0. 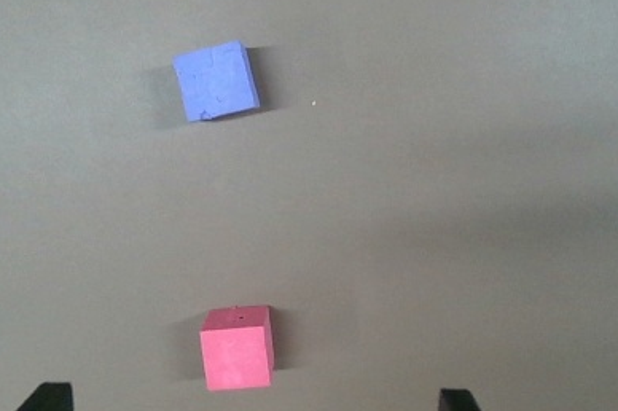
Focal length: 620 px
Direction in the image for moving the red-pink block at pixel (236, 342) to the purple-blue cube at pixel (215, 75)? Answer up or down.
up
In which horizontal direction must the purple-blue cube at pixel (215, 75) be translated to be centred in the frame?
right
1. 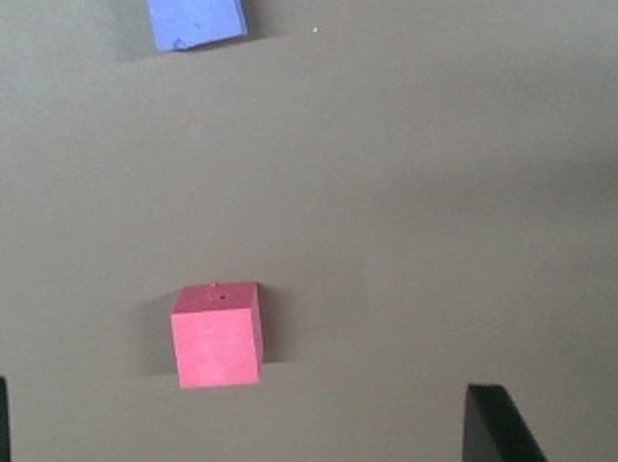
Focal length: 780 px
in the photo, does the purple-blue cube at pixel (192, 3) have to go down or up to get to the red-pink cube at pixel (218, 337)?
down
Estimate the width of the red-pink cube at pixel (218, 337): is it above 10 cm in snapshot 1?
no
